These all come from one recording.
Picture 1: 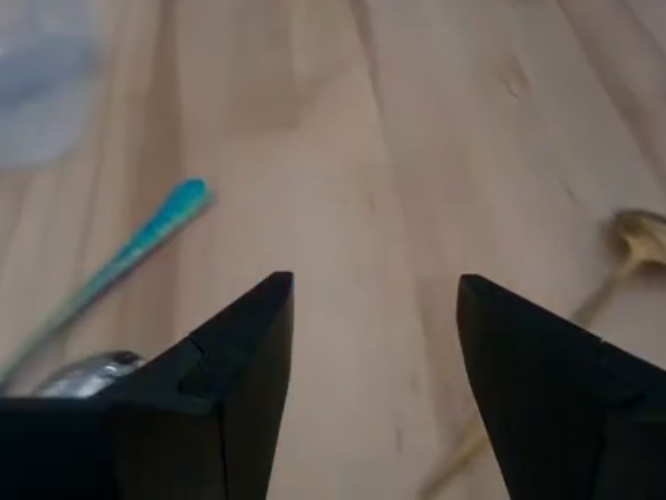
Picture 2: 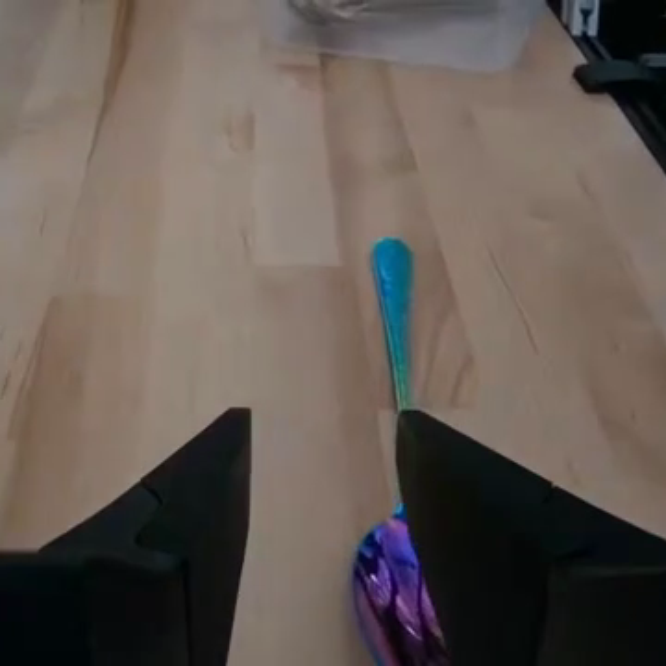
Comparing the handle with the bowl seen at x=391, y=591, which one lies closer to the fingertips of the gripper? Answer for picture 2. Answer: the bowl
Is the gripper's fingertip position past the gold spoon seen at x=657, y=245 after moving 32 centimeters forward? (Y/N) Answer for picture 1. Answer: Y
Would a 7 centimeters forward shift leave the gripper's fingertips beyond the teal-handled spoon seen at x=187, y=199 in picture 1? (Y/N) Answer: N
